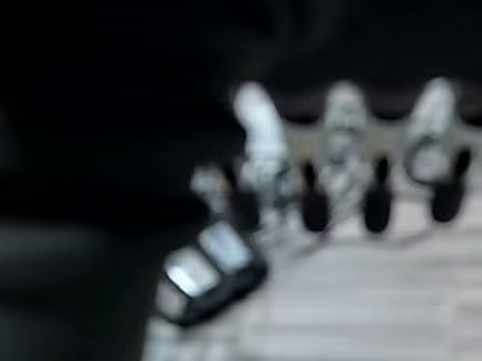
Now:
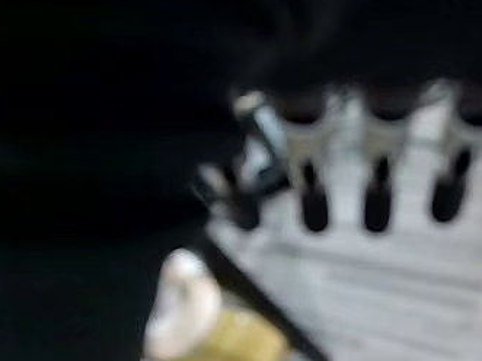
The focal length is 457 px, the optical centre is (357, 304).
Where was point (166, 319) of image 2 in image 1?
out of view
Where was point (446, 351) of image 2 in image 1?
out of view
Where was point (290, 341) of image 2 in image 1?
out of view
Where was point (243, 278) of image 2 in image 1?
out of view
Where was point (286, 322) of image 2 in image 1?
out of view
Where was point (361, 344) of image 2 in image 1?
out of view
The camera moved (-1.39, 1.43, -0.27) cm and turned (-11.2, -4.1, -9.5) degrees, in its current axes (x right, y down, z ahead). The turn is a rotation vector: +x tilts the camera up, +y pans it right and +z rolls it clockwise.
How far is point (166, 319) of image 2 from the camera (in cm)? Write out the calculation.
Same point in image 1: out of view, so can't triangulate
Depth ≈ 45.4 cm
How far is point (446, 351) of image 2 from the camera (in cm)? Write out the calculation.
Same point in image 1: out of view, so can't triangulate
Depth ≈ 68.3 cm
